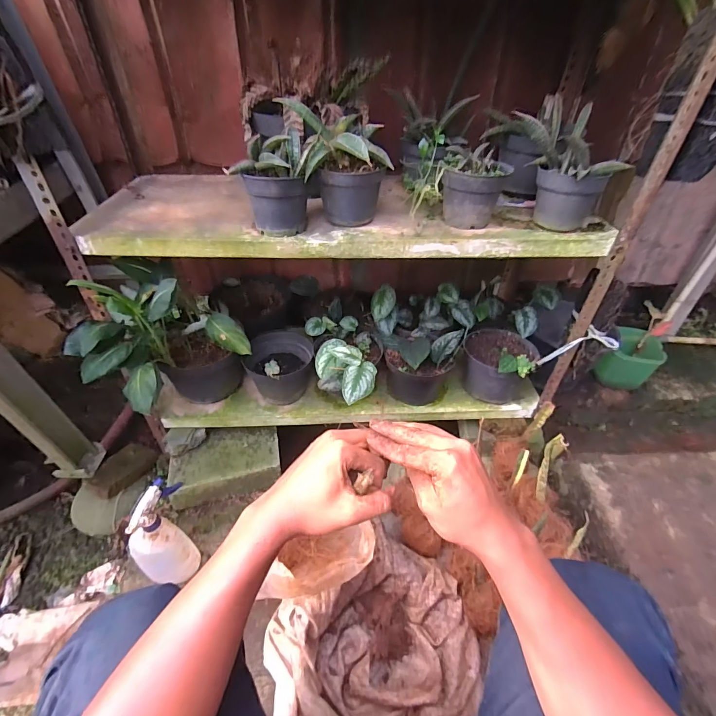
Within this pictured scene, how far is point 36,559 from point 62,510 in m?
0.133

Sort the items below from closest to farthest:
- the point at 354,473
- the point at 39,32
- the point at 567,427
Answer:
1. the point at 354,473
2. the point at 39,32
3. the point at 567,427

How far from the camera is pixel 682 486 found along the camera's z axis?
1004 millimetres

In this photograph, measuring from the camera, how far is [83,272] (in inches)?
26.30

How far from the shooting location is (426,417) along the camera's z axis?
955mm

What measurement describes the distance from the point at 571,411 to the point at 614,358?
213 mm

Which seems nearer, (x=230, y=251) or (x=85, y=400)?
(x=230, y=251)

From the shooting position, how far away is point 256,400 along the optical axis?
976 millimetres

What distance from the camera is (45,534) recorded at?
918 millimetres

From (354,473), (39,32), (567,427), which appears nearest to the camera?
(354,473)

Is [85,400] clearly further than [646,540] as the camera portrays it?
Yes

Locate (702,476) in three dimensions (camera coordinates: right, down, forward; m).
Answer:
(0.937, 0.322, 1.024)

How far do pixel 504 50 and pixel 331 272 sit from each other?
0.721 meters

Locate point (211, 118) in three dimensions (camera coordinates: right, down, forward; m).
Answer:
(-0.378, -0.618, 0.972)

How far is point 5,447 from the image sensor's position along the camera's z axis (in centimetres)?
107.8

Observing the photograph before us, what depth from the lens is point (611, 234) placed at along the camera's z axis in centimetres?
67.3

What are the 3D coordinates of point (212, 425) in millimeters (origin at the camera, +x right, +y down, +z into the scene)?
(-357, 165, 922)

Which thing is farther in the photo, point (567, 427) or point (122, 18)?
point (567, 427)

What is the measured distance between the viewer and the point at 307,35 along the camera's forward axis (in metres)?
0.872

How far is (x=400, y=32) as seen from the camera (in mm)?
863

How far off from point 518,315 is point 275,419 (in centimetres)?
67.3

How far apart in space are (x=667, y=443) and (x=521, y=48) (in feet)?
4.346

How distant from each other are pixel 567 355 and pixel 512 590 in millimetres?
674
